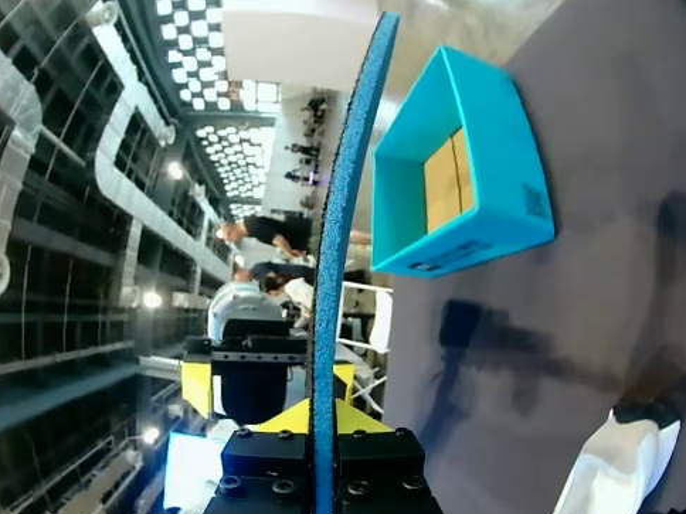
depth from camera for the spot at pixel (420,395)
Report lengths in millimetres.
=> It's about 614 mm away.
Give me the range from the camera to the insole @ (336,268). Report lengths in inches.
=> The depth is 3.3 in.
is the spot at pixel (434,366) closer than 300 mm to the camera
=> No.
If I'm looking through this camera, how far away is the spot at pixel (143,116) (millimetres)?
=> About 4845 mm.
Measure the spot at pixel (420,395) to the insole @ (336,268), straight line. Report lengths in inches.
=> Best guess: 25.2 in.
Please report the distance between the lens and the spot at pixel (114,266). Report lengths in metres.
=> Close to 4.856 m.
